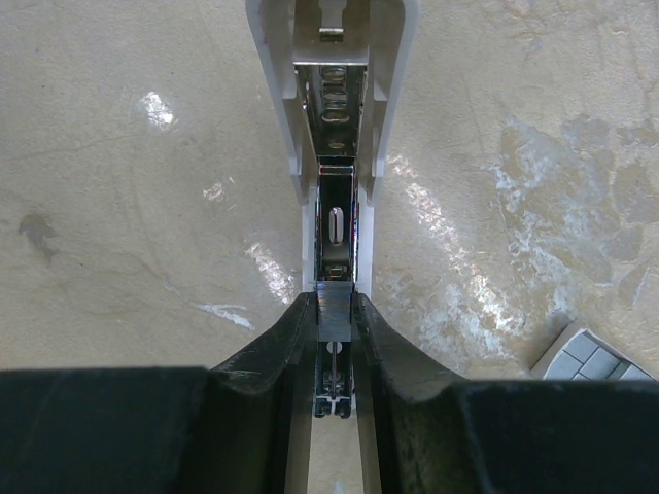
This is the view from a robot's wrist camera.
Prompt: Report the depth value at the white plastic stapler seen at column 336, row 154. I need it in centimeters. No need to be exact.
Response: 13 centimeters

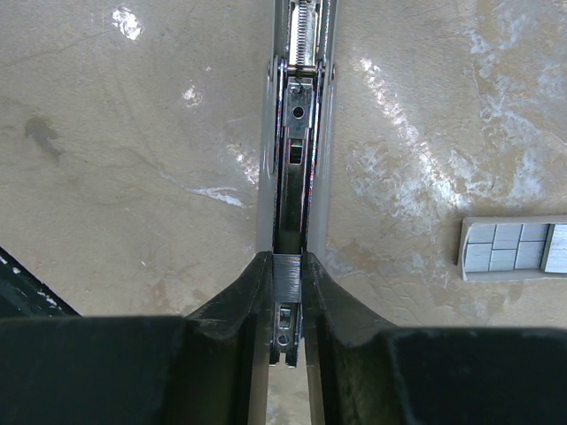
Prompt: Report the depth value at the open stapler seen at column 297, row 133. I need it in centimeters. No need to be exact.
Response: 14 centimeters

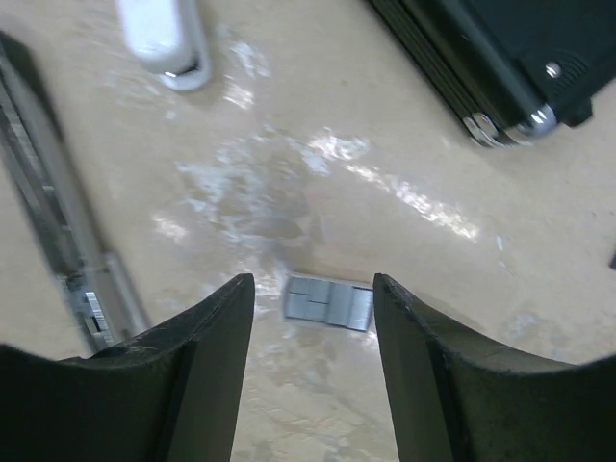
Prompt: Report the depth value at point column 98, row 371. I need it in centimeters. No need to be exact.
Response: 4 centimeters

